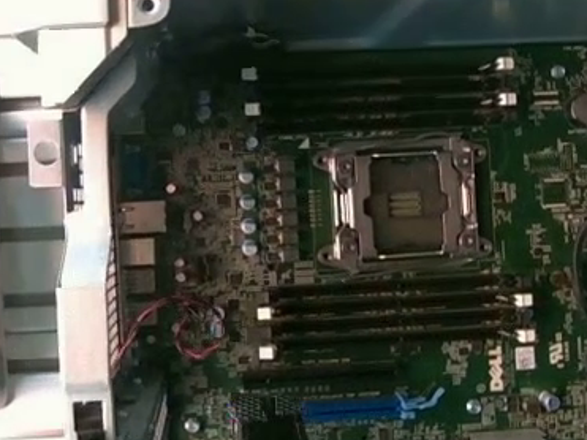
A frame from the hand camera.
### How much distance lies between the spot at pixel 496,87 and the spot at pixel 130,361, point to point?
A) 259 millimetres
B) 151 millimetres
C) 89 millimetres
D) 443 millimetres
A)

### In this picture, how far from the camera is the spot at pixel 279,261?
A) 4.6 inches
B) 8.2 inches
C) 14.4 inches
C)

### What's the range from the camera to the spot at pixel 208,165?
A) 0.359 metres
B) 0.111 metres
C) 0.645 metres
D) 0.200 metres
A)

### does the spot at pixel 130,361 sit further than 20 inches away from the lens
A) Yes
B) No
B)

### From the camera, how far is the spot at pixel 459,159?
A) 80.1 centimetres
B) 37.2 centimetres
B)

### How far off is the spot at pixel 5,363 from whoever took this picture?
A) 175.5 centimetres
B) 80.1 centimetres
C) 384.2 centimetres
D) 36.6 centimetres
D)

